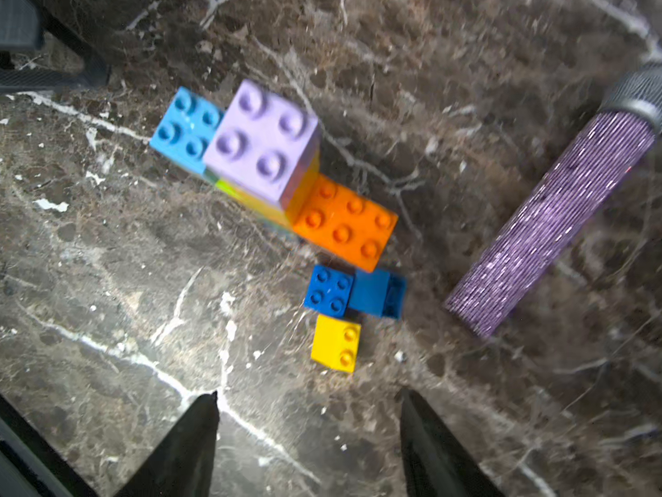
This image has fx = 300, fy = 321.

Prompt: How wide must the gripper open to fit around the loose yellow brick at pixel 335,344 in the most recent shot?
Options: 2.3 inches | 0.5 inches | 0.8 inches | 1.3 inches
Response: 1.3 inches

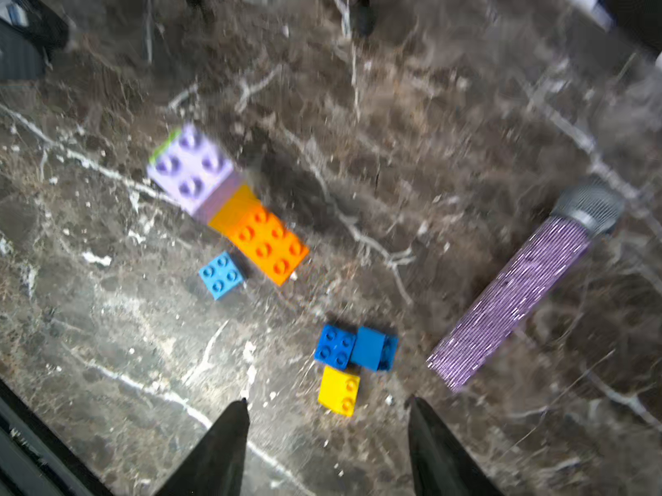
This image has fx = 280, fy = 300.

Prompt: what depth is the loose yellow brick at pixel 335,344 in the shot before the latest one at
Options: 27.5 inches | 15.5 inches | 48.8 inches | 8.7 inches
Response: 8.7 inches

